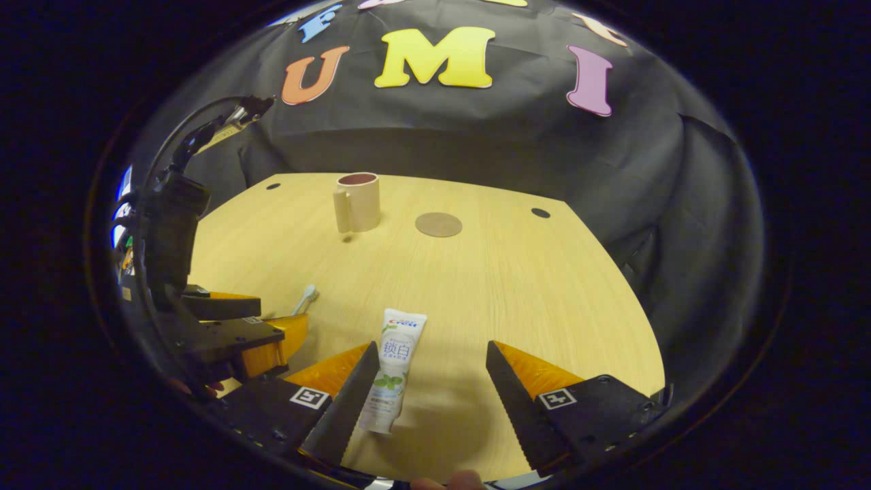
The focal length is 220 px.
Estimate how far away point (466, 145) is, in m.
0.548
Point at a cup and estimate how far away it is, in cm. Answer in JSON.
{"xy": [355, 194], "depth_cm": 32.8}
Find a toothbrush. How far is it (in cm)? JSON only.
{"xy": [309, 295], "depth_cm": 23.6}
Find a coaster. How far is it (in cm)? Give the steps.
Pixel: (437, 223)
Edge pixels: (415, 222), (461, 227)
Apparent size = √((461 - 415)² + (227 - 222)²) = 46 px
Actual size ≈ 9.0 cm
Distance = focal length · actual size / apparent size = 220 · 9.0 / 46 = 43.0 cm
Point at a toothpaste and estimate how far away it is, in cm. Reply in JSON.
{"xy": [403, 324], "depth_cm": 21.3}
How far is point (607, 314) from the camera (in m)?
0.256
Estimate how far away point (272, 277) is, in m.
0.258
